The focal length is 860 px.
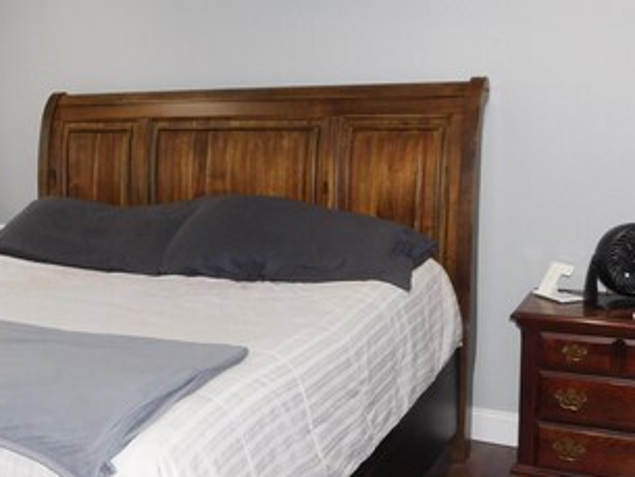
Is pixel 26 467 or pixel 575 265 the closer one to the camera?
pixel 26 467

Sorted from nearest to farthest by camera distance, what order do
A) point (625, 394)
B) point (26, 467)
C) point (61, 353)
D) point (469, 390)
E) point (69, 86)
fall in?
point (26, 467), point (61, 353), point (625, 394), point (469, 390), point (69, 86)

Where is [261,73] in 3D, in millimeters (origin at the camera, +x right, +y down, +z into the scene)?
(-241, -688, 3639)

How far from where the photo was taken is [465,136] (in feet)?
10.5

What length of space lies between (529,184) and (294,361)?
5.05 ft

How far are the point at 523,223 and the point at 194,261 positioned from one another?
4.01 feet

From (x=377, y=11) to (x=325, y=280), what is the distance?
115cm

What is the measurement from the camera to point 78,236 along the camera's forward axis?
11.0ft

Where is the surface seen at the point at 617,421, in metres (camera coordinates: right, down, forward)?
(0.93, 0.58, 2.84)

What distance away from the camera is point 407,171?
3.30m

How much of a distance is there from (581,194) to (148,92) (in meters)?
1.85

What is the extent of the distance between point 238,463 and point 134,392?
252mm

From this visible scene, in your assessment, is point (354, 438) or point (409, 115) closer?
point (354, 438)

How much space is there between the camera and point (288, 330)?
2.30 meters

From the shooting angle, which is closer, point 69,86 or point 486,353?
point 486,353

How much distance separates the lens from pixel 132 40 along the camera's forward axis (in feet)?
12.8

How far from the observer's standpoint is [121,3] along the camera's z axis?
12.7ft

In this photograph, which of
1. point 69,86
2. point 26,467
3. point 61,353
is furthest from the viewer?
point 69,86

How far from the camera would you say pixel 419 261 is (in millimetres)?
3116

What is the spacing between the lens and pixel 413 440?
2.83m

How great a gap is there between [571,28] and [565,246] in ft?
2.51

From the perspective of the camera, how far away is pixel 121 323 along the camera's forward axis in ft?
8.00

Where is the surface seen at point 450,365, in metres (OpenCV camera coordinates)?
(0.48, 0.47, 3.23)
